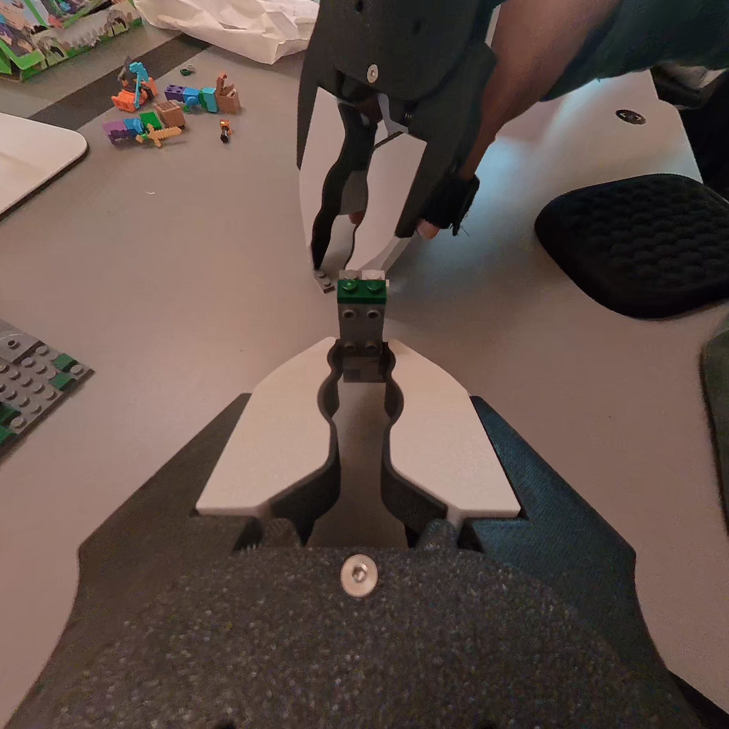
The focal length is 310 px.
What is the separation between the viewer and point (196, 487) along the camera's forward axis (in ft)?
0.216

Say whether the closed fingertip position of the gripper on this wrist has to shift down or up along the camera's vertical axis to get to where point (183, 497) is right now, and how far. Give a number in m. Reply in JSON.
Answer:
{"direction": "down", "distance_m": 0.037}

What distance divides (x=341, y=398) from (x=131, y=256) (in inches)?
6.87

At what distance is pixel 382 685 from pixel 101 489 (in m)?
0.160

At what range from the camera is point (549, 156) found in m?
0.311

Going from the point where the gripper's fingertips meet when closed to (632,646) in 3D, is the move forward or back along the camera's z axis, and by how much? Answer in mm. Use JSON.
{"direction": "back", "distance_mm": 98}

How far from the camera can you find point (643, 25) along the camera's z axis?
0.474ft

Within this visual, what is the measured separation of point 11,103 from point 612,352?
21.37 inches

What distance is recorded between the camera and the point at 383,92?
0.132m

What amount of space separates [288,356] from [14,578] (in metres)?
0.144

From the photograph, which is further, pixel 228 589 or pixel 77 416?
pixel 77 416

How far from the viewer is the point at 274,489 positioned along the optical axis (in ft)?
0.215

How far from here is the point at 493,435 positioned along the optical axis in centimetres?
8.1

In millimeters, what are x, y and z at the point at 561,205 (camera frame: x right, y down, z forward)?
(157, -126, 243)

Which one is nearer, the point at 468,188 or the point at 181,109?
the point at 468,188

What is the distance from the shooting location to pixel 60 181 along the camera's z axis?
23.5 centimetres

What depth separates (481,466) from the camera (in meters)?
0.072

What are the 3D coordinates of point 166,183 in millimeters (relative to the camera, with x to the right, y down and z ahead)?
(-159, -145, 245)

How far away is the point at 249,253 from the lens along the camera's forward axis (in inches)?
8.53

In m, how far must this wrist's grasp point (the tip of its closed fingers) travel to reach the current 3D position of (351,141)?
0.107

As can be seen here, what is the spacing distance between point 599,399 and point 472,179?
0.146 metres

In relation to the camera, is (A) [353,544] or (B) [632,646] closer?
(B) [632,646]

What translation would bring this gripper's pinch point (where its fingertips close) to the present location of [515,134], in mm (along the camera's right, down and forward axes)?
(163, -237, 183)

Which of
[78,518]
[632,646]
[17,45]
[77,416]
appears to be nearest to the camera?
[632,646]

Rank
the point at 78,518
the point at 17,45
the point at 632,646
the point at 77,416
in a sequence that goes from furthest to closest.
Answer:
the point at 17,45 > the point at 77,416 > the point at 78,518 > the point at 632,646

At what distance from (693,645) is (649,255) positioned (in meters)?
0.225

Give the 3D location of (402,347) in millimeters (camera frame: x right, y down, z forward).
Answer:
(15, -6, 118)
